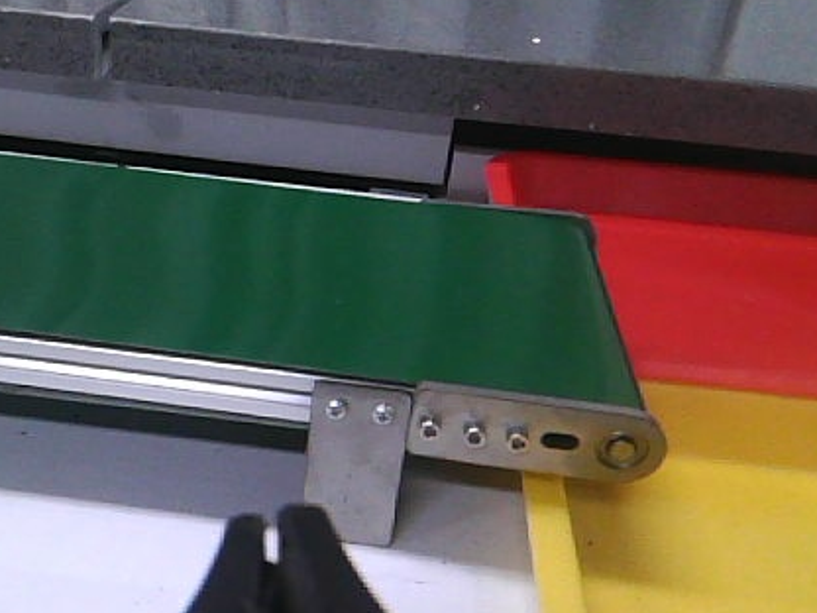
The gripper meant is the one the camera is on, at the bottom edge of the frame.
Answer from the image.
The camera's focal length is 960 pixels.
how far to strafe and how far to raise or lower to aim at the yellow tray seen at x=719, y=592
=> right: 154 millimeters, down: 132 millimeters
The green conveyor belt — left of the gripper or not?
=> yes
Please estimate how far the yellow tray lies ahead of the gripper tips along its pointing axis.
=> 179 millimeters
